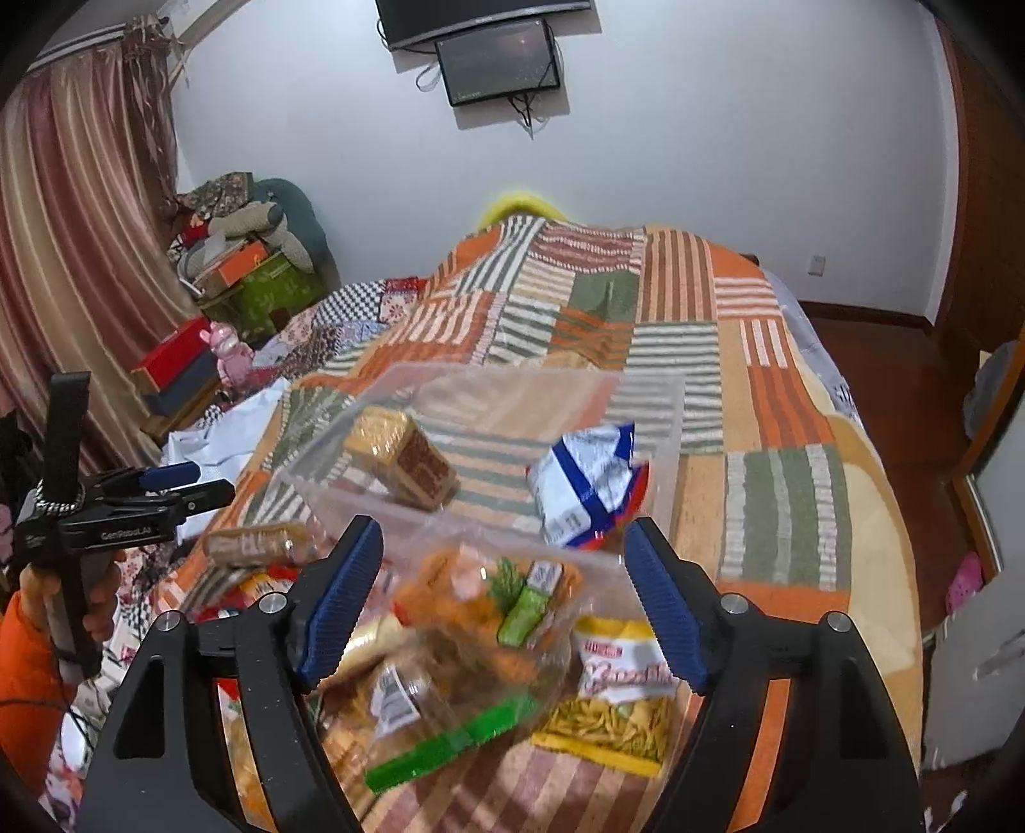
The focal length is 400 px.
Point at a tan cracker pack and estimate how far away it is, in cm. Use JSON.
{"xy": [403, 459], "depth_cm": 26.0}
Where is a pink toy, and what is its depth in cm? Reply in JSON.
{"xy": [231, 356], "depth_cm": 92.6}
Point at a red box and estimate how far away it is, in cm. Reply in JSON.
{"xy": [172, 361], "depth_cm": 84.1}
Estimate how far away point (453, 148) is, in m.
1.231
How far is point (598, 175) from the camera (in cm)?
121.8
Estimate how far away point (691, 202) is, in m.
1.200
